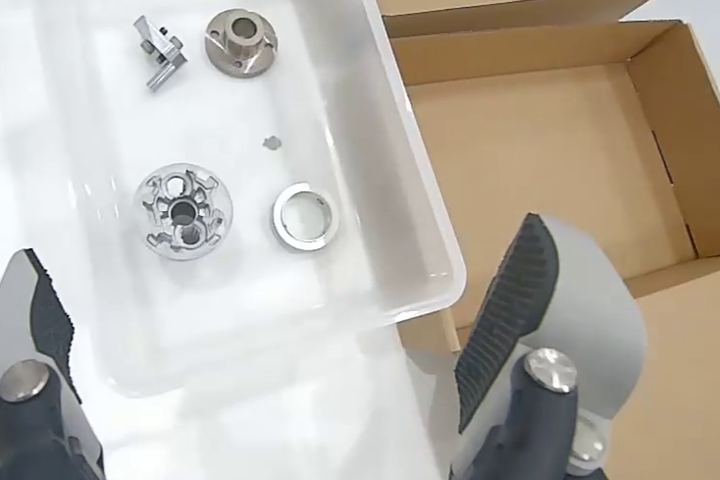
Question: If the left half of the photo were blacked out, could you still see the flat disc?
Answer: No.

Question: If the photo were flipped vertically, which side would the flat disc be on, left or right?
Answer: Left.

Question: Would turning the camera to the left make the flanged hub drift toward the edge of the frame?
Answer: No.

